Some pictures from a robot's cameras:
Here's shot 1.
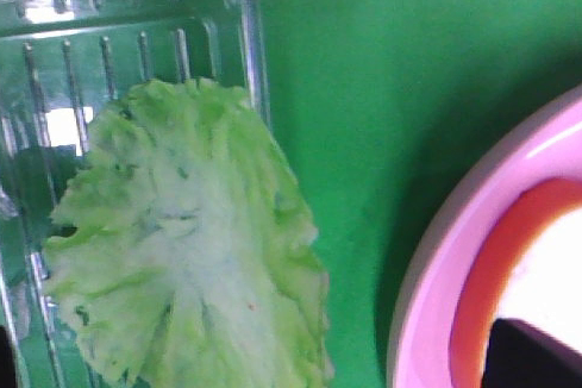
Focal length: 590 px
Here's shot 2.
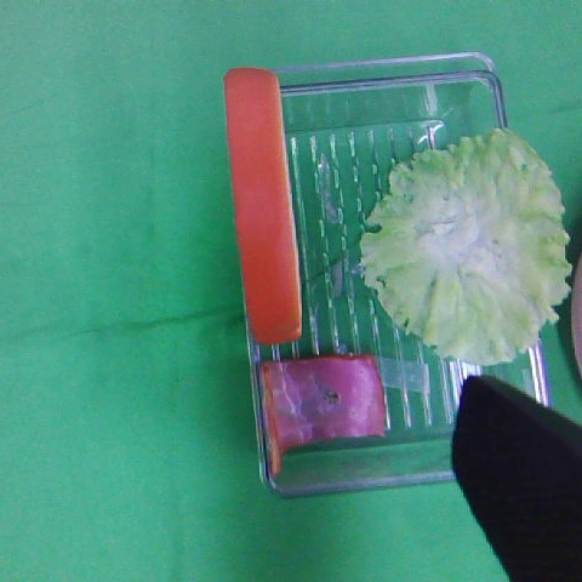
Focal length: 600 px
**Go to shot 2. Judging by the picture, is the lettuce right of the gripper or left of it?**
right

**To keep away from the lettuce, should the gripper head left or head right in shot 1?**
right

